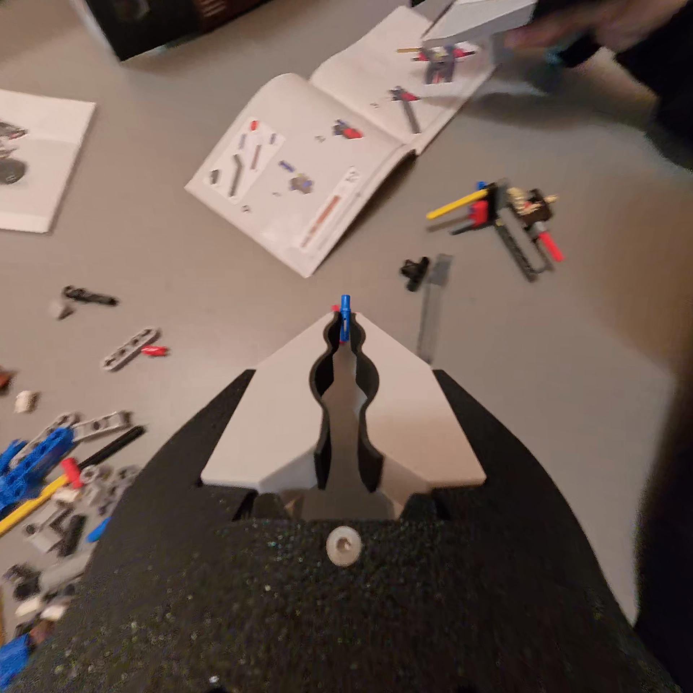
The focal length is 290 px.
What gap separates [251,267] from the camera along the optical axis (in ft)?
0.594

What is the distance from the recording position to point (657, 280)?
0.206m

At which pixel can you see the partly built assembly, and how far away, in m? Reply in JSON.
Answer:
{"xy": [517, 217], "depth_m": 0.196}

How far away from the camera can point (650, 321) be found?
0.644ft

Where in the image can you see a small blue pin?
(345,309)

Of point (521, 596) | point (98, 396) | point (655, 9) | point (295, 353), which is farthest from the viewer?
point (655, 9)

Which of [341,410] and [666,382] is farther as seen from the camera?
[666,382]

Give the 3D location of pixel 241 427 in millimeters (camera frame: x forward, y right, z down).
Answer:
(76, -28, 21)

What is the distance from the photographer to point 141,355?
0.527 ft

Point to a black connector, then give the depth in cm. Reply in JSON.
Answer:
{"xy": [414, 271], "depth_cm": 18.3}

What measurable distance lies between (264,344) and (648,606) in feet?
0.792

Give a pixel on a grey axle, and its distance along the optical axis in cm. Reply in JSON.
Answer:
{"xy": [431, 311], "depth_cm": 18.2}

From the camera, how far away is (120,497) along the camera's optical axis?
0.139m

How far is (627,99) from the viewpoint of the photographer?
25.5 cm

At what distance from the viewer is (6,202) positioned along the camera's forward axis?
0.175 meters

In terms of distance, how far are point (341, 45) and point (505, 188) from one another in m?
0.190

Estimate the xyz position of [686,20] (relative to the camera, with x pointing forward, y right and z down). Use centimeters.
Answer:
(18.9, 22.1, -21.2)

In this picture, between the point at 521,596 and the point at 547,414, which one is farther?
the point at 547,414

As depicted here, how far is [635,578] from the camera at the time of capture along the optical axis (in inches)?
6.00

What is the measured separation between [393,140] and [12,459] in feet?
0.912
